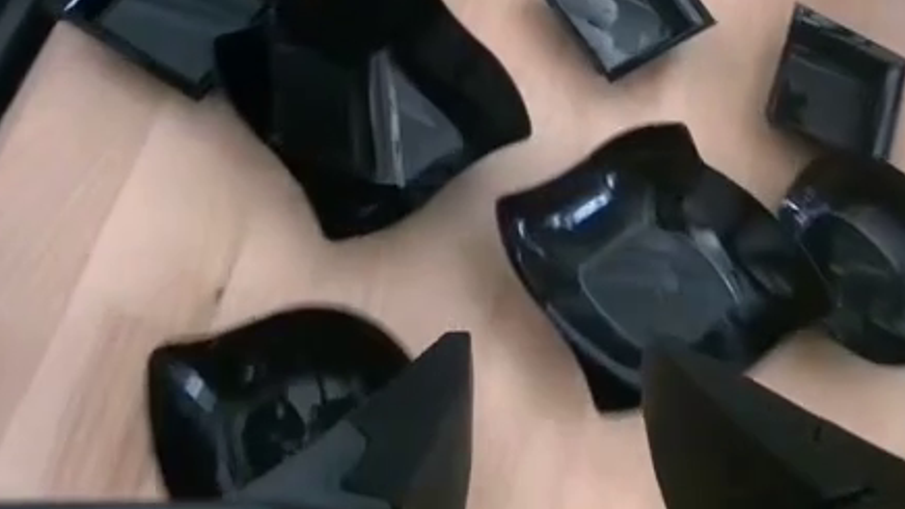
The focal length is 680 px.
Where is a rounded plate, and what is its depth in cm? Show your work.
Position in the image: (258, 397)
Edge pixels: (154, 432), (406, 358)
Size in pixels = √((406 - 154)² + (432 - 358)²) = 263 px
True size ≈ 8.2 cm
Distance from the camera = focal length × true size / size in pixels = 680 × 8.2 / 263 = 21.2 cm
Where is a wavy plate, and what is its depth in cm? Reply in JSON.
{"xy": [667, 283], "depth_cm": 24.4}
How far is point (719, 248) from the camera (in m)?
0.249
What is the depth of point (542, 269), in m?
0.236
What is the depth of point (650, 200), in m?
0.251
